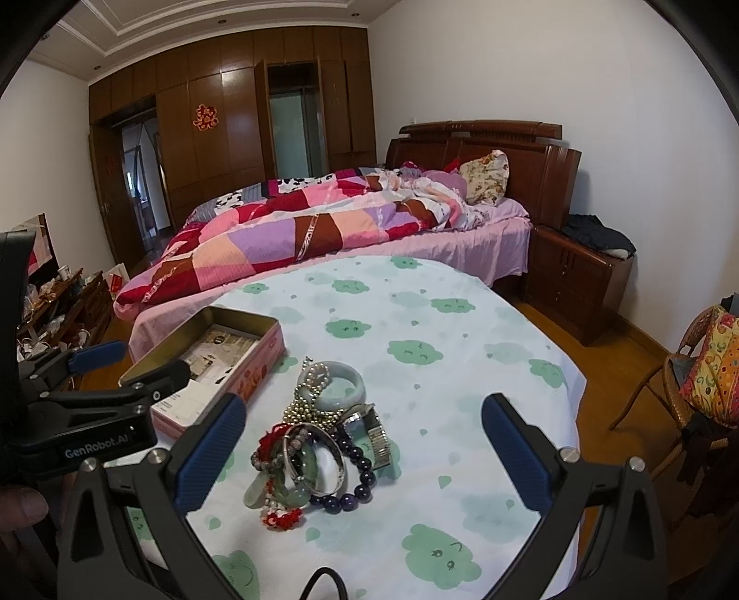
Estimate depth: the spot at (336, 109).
2.73 m.
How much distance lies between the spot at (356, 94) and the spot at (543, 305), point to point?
3.22 m.
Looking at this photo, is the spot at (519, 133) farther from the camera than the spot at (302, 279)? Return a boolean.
True
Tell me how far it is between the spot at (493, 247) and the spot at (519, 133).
0.87 m.
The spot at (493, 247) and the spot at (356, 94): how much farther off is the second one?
1.52 m.
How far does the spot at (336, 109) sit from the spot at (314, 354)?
3.46 m.
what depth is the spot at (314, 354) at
0.37 m.
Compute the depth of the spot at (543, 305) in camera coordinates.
1.33 m.
